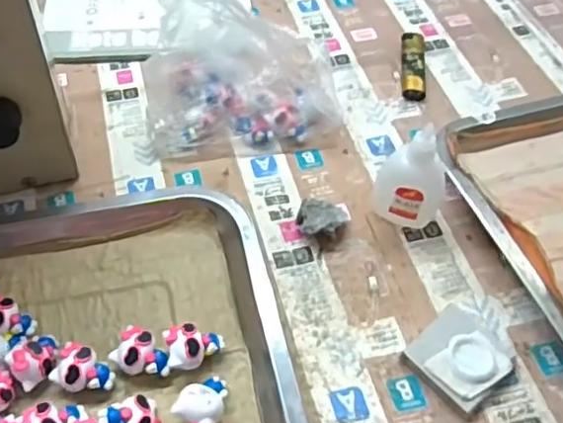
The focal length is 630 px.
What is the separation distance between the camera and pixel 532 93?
1.788 feet

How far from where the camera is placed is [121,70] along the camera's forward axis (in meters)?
0.54

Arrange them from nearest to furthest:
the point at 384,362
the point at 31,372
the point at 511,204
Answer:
the point at 31,372
the point at 384,362
the point at 511,204

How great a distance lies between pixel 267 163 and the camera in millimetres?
487

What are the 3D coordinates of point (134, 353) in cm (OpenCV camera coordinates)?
(-8.6, 8.2, 36.4)

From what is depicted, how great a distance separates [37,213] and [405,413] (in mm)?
282

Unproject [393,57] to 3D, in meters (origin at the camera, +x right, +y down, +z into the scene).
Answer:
(0.099, -0.139, 0.566)

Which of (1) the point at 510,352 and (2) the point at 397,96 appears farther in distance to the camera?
(2) the point at 397,96

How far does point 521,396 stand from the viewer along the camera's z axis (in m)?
0.39

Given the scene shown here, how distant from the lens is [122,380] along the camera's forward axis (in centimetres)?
37.3

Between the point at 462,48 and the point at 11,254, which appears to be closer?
the point at 11,254

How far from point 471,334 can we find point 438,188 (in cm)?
9.7

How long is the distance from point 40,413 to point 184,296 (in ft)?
0.37

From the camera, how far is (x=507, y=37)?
59.0cm

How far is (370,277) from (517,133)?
183 mm

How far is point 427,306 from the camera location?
422mm

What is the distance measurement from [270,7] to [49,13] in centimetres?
21.1

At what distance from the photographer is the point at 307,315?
0.41 meters

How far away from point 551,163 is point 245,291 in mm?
266

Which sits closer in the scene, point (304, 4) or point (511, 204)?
point (511, 204)

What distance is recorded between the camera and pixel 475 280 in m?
0.44

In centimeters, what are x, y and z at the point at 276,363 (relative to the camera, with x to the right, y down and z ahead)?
(-0.4, 8.7, 36.6)

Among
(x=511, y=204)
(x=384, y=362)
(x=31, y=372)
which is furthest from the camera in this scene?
(x=511, y=204)
